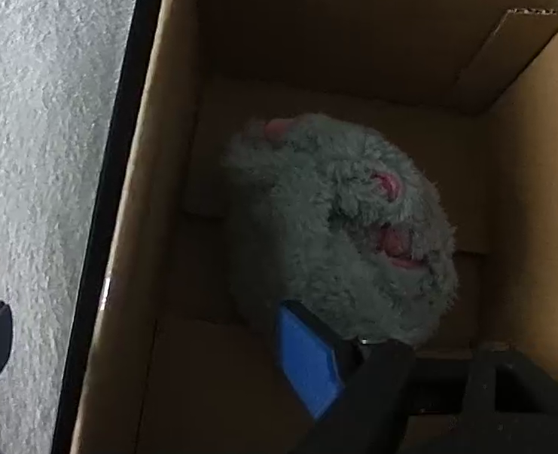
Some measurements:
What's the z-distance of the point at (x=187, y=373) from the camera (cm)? 20.6
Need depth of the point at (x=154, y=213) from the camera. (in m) 0.149
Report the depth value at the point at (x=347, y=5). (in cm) 18.7
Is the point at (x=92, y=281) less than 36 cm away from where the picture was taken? yes
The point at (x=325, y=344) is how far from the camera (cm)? 11.4
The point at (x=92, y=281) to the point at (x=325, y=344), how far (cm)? 11.2
